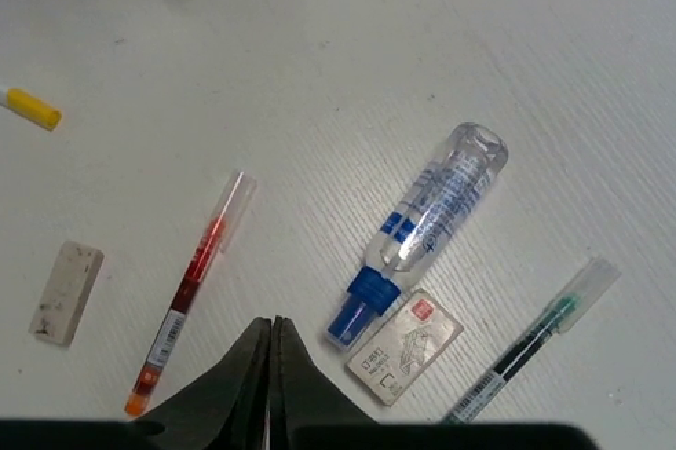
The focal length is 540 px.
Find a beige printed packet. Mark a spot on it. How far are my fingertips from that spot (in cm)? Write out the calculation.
Where the fingertips would meet: at (272, 331), depth ≈ 14.9 cm
Beige printed packet: at (405, 347), depth ≈ 26.5 cm
Ahead = object depth − fingertip depth = 26.5 − 14.9 = 11.6 cm
Right of the fingertips ≈ 6.0 cm
Down from the fingertips ≈ 2.1 cm
Total distance = √(ahead² + right² + down²) = √(11.6² + 6.0² + 2.1²) = 13.2 cm
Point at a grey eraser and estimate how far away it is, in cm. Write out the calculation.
Pixel: (68, 293)
Edge pixels: (48, 341), (84, 245)
Apparent span = √((84 − 48)² + (341 − 245)²) = 103 px
Real span ≈ 5.5 cm
Distance from the camera = focal length × real span / apparent span = 540 × 5.5 / 103 = 28.8 cm
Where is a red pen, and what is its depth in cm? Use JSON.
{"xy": [187, 293], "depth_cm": 28.7}
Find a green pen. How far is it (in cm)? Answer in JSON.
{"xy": [532, 340], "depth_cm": 27.1}
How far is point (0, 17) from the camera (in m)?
0.332
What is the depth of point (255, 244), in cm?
29.5
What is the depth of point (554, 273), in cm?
28.0
